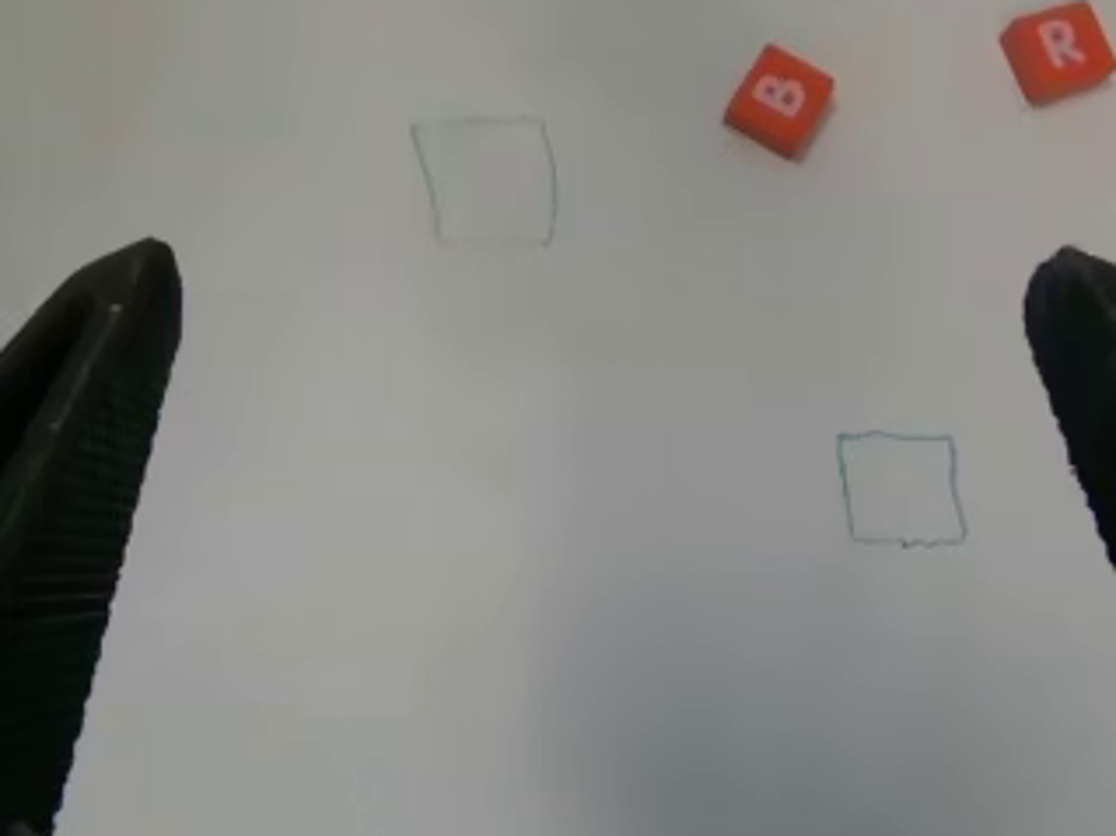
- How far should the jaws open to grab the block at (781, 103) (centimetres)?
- around 3.1 cm
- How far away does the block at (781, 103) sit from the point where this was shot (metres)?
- around 0.407 m
